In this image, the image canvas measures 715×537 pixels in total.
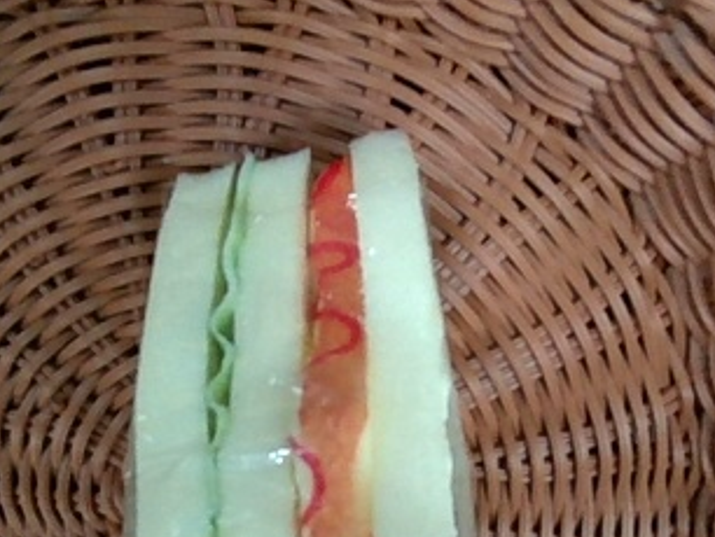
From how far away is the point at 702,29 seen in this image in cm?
14.2

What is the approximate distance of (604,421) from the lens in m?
0.194

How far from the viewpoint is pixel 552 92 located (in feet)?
0.588

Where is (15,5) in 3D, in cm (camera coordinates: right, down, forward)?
(-6.7, -5.1, 18.8)

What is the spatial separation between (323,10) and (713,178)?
82 mm

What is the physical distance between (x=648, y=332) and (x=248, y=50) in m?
0.102

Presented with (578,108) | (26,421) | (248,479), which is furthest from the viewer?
(26,421)

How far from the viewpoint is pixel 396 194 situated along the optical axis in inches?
6.28

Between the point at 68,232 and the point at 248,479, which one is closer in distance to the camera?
the point at 248,479

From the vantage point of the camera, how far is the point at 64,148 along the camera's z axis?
19.4cm

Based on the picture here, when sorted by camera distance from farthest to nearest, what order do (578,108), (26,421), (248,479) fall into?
(26,421) > (578,108) > (248,479)

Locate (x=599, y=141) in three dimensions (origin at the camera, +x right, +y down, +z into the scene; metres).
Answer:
(0.048, -0.025, 0.181)

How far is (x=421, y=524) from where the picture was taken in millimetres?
129

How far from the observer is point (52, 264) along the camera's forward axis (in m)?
0.198

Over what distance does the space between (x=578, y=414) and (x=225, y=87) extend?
0.101 meters

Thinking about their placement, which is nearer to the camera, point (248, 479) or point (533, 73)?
point (248, 479)

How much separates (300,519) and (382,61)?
9.7cm

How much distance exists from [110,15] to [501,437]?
4.65 inches

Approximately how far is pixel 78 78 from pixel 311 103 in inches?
1.87

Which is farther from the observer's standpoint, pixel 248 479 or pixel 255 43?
pixel 255 43

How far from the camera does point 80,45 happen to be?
0.631 ft

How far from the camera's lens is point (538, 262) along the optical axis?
0.190 meters

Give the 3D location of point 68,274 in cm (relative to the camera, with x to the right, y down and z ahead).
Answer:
(-6.2, 0.2, 20.0)
